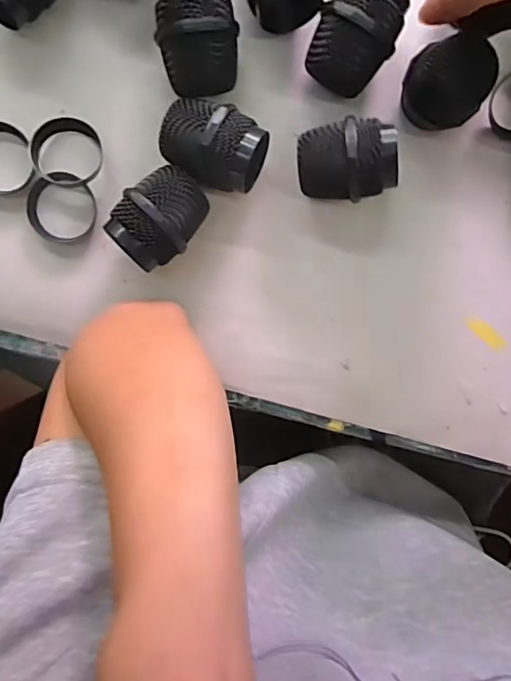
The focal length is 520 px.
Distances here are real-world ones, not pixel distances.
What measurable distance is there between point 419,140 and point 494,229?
0.261ft

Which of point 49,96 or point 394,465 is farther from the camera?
point 394,465

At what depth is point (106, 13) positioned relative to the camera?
33.2 cm

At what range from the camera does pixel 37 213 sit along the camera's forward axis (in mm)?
341

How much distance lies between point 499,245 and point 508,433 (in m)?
0.134

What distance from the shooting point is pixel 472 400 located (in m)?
0.371

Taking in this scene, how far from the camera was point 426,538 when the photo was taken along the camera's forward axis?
381 mm

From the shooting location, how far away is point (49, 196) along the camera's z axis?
1.130 feet

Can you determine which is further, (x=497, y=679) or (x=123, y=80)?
(x=123, y=80)

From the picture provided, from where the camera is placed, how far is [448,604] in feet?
1.089

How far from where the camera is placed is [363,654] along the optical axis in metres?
0.330

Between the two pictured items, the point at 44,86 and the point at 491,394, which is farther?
the point at 491,394

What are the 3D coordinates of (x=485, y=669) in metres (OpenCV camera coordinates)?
(0.124, 0.177, 0.281)

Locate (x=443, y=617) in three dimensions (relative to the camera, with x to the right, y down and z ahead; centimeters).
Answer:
(11.8, 17.4, 32.9)

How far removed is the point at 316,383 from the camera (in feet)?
1.203

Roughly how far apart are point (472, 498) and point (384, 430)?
0.246 metres

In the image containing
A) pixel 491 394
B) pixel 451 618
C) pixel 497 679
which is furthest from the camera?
pixel 491 394

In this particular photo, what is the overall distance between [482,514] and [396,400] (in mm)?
282

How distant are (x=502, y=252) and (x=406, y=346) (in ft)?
0.301

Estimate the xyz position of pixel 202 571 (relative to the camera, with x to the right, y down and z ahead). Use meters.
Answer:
(-0.015, 0.066, 0.149)

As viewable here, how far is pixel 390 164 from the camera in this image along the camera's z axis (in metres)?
0.314

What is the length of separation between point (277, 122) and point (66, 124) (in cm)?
13.3

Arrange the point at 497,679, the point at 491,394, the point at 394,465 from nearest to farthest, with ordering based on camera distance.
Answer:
the point at 497,679
the point at 491,394
the point at 394,465
